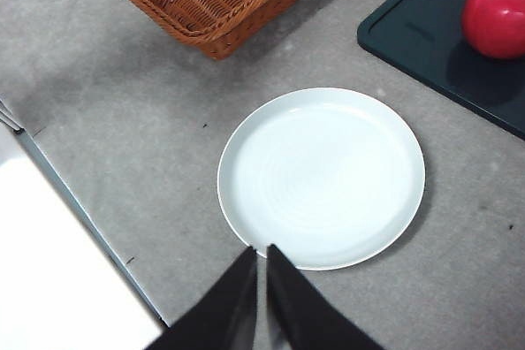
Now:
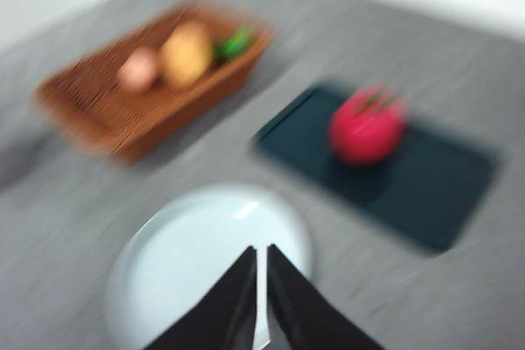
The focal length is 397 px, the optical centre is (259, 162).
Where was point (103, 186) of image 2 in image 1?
[200, 77]
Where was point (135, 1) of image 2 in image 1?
out of view
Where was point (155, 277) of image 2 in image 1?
[257, 174]
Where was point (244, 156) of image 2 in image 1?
[350, 47]
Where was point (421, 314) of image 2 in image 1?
out of view
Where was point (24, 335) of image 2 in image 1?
[137, 218]
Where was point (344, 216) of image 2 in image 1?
[469, 120]
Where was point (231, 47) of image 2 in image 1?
out of view
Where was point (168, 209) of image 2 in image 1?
[268, 104]
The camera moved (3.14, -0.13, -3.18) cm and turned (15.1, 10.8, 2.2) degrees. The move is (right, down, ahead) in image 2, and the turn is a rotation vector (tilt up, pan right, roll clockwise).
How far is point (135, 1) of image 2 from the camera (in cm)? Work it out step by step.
In image 1: out of view, so can't triangulate
Depth ≈ 82.9 cm
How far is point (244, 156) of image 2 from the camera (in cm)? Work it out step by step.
In image 1: (350, 47)
Lens distortion: small
With the camera's turn undone = (350, 47) rotated by (-15.1, -10.8, -2.2) degrees = (269, 155)
Disparity in x = 269 − 244 = 25 px
Pixels from centre = 269 − 259 = 10 px
Depth = (focal length × move right − pixels from centre × move ahead) / disparity = (397 × 3.14 − 10 × (-3.18)) / 25 = (1246.58 − (-31.8)) / 25 = 1278.38 / 25 = 51.1 cm
